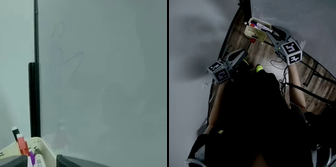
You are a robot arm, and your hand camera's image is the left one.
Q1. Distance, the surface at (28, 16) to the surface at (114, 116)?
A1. ~0.629 m

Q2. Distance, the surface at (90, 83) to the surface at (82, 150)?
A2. ~0.064 m

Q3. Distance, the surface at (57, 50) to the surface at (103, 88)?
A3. ~0.086 m

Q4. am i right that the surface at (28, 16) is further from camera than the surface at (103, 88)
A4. yep

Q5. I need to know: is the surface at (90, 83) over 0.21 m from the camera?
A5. nope

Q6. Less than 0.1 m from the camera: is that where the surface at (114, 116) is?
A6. yep

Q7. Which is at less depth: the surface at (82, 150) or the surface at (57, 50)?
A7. the surface at (82, 150)

